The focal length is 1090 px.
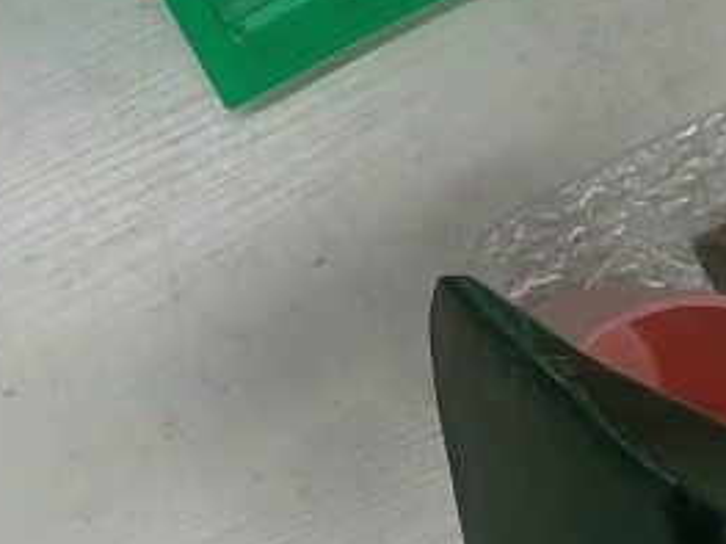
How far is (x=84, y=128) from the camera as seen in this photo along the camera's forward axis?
0.34m

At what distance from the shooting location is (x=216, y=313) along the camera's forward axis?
0.35 meters

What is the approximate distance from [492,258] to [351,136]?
0.06 metres

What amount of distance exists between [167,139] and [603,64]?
14.1 cm

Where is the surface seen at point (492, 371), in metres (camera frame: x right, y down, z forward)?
(0.013, 0.010, 0.120)

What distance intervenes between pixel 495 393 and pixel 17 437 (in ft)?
0.88

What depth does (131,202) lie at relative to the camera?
0.35 metres

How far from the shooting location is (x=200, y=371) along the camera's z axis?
35.4 cm

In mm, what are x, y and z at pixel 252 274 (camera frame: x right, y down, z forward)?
(-37, 1, 352)

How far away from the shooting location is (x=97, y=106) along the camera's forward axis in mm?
344

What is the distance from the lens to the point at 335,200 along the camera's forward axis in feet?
1.15

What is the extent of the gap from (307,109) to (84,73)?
0.07 meters

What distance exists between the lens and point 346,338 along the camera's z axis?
1.168 ft

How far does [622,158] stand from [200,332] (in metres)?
0.15

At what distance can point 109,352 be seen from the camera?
35.1cm

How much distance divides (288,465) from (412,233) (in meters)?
0.09

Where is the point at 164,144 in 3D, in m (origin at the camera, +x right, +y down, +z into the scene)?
(-0.065, -0.041, 0.347)

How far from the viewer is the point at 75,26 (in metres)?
0.34
